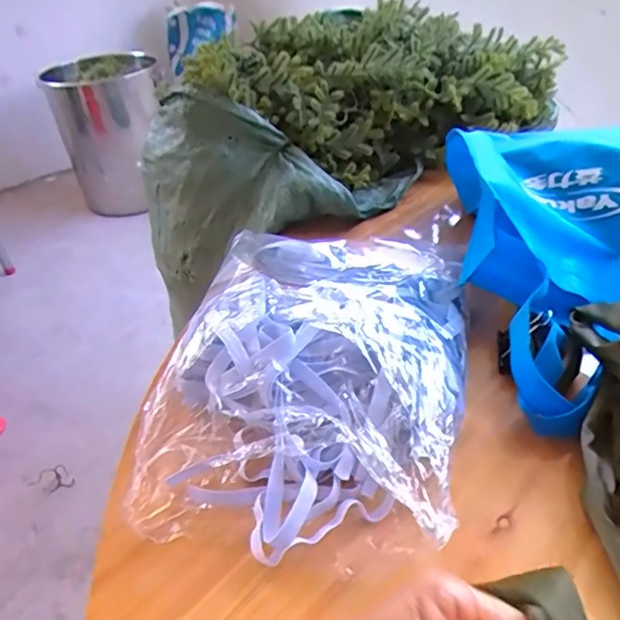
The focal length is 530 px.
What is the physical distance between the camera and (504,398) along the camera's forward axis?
461mm

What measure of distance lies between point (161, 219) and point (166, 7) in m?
1.785

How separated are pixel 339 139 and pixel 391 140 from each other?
10.3 centimetres

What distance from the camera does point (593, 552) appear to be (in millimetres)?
350

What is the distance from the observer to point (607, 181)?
58.3cm

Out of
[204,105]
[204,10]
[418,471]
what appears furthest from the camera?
[204,10]

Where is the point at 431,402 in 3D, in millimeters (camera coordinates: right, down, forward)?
(87, 67, 378)

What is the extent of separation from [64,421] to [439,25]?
125.1 cm

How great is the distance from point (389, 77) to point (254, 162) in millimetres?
236

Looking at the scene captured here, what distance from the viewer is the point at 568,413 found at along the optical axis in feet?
1.325

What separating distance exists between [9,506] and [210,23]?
2.025 m

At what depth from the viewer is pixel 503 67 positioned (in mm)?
770

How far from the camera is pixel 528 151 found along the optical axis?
64.0 cm

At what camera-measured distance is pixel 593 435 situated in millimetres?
387

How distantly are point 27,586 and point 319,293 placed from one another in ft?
3.705

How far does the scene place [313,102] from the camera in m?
0.702

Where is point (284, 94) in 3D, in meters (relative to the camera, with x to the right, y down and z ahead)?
(-0.036, -0.307, 0.749)

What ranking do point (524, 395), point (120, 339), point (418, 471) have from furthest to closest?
point (120, 339) > point (524, 395) > point (418, 471)

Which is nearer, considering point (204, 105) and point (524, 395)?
point (524, 395)

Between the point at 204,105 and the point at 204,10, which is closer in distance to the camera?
the point at 204,105

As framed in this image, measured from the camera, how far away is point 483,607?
0.215m

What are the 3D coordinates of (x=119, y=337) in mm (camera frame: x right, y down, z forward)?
(-637, 93, 1765)

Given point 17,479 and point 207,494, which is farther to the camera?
point 17,479
